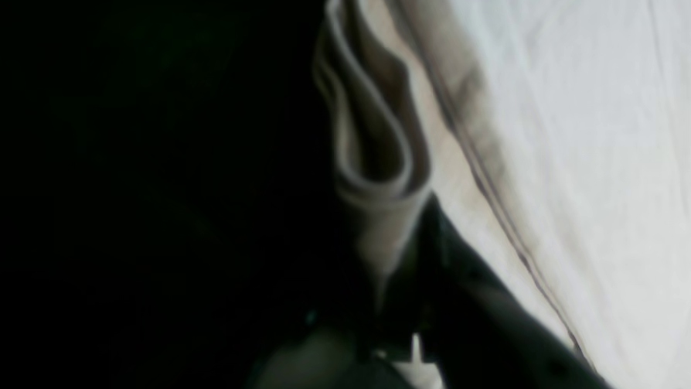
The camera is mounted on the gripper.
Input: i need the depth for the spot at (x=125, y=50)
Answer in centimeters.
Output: The depth of the spot at (x=125, y=50) is 8.3 cm.
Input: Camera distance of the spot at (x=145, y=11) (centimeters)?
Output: Measured from the camera, the spot at (x=145, y=11) is 8.5 cm away.
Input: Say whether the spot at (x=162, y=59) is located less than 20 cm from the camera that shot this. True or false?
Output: true
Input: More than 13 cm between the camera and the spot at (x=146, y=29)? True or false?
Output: false
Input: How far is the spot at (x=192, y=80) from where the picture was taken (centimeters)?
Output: From the lens, the spot at (x=192, y=80) is about 9.1 cm away.
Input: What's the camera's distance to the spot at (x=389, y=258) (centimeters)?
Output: The distance from the camera to the spot at (x=389, y=258) is 9.8 cm.
